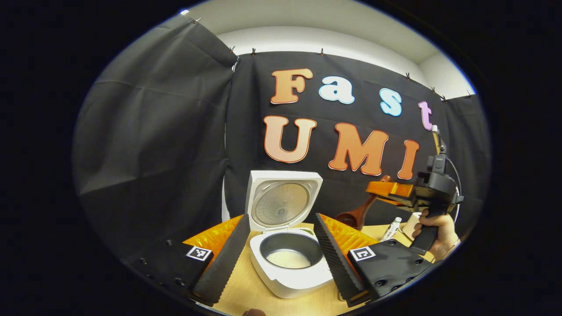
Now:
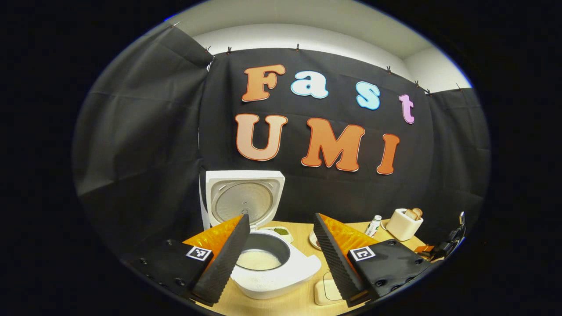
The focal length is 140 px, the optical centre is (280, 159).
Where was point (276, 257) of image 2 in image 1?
[308, 257]
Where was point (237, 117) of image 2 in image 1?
[266, 119]
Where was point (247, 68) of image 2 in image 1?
[274, 70]
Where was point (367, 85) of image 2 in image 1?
[389, 92]
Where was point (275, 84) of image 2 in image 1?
[303, 88]
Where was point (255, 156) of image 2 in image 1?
[283, 158]
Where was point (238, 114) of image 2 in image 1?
[267, 116]
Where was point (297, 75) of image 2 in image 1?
[324, 80]
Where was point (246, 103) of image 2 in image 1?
[275, 106]
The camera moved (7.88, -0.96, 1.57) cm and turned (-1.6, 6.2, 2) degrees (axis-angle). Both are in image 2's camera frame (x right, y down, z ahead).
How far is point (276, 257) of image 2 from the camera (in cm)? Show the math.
Same point in image 1: (308, 257)
Lens distortion: too large to triangulate
Depth ≈ 41.2 cm
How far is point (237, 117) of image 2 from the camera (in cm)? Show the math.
Same point in image 1: (266, 119)
Lens distortion: too large to triangulate
Depth ≈ 81.6 cm
